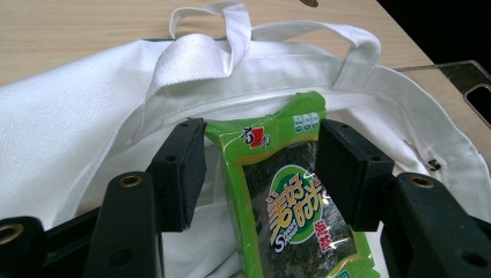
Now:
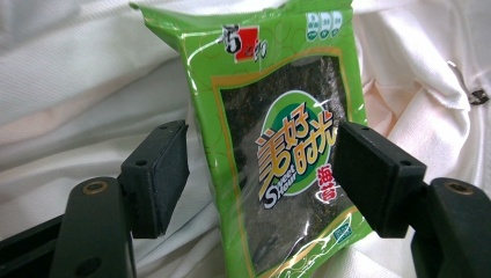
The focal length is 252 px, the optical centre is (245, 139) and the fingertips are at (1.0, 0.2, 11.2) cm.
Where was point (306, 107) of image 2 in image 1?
[300, 176]
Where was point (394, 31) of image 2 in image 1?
[361, 121]
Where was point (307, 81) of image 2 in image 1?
[299, 158]
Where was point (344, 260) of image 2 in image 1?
out of view
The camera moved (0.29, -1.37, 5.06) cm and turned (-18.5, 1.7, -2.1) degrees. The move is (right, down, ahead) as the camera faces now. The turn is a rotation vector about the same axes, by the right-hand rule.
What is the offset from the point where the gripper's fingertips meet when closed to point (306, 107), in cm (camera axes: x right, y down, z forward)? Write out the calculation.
In image 1: (300, 176)
Lens distortion: small
Corrected for the turn = (300, 176) rotated by (18.5, -1.7, 2.1) degrees = (292, 96)
Disparity in x = 292 - 306 = -14 px
Pixels from centre = 292 - 245 = 47 px
Depth = (focal length × move right - pixels from centre × move ahead) / disparity = (252 × 0.29 - 47 × 5.06) / (-14) = (73.08 - 237.82) / (-14) = -164.74 / (-14) = 11.8 cm
Right of the camera = (x - centre x) × depth / focal length = (306 - 245) × 11.8 / 252 = 2.9 cm
Down from the camera = (y - centre y) × depth / focal length = (107 - 139) × 11.8 / 252 = -1.5 cm
Offset = (right, down, depth) - fingertips = (2.9, -1.5, 11.8) - (1.0, 0.2, 11.2) = (1.9, -1.7, 0.6) cm
Would closing now pinch that exact spot? maybe
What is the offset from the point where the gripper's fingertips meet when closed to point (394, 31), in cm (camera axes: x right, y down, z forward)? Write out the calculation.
In image 1: (361, 121)
Lens distortion: small
Corrected for the turn = (361, 121) rotated by (18.5, -1.7, 2.1) degrees = (363, 40)
Disparity in x = 363 - 394 = -31 px
Pixels from centre = 363 - 245 = 118 px
Depth = (focal length × move right - pixels from centre × move ahead) / disparity = (252 × 0.29 - 118 × 5.06) / (-31) = (73.08 - 597.08) / (-31) = -524 / (-31) = 16.9 cm
Right of the camera = (x - centre x) × depth / focal length = (394 - 245) × 16.9 / 252 = 10.0 cm
Down from the camera = (y - centre y) × depth / focal length = (31 - 139) × 16.9 / 252 = -7.2 cm
Offset = (right, down, depth) - fingertips = (10.0, -7.2, 16.9) - (1.0, 0.2, 11.2) = (9.0, -7.4, 5.7) cm
Would closing now pinch that exact spot? no
